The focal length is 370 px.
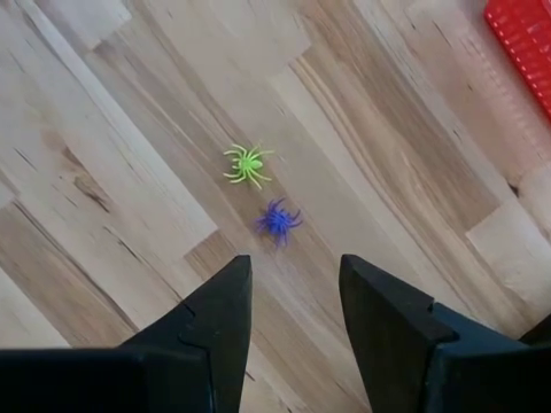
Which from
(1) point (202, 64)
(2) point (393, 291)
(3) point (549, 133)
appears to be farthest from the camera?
(3) point (549, 133)

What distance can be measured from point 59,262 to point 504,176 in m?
0.32

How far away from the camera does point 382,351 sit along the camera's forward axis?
78 millimetres

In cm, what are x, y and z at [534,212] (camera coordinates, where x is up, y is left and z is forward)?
(-0.5, -18.6, 27.1)

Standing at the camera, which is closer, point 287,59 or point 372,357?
point 372,357

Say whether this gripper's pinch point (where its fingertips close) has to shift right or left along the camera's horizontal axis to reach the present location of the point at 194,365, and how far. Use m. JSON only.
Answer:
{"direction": "left", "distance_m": 0.018}

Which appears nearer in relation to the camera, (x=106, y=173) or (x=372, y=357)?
(x=372, y=357)

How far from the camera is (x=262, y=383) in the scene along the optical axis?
0.27 meters

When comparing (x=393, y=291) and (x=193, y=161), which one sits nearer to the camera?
(x=393, y=291)

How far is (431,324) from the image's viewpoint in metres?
0.07

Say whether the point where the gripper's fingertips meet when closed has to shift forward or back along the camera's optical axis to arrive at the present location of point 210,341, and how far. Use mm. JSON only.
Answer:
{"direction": "back", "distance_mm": 50}

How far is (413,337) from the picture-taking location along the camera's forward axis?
0.07 meters

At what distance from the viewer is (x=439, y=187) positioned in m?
0.27

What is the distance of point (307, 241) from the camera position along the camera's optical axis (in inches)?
10.27

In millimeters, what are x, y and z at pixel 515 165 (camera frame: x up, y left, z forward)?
(29, -171, 268)

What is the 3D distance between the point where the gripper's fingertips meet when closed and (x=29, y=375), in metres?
0.08

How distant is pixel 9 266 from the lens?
0.25m

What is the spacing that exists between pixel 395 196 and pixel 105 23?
0.23 m

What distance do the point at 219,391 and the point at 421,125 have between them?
0.797 feet

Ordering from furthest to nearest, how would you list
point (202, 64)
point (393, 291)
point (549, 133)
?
1. point (549, 133)
2. point (202, 64)
3. point (393, 291)

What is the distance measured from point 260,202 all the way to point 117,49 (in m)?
0.14

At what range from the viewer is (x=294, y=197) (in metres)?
0.26

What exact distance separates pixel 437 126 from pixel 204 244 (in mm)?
182

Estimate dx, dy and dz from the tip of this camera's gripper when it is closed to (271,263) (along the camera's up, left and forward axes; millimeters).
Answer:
(-21, 11, 151)

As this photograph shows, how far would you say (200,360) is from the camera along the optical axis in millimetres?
52

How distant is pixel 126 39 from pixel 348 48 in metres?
0.15

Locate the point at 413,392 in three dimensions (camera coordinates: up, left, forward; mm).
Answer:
(-33, -24, 66)
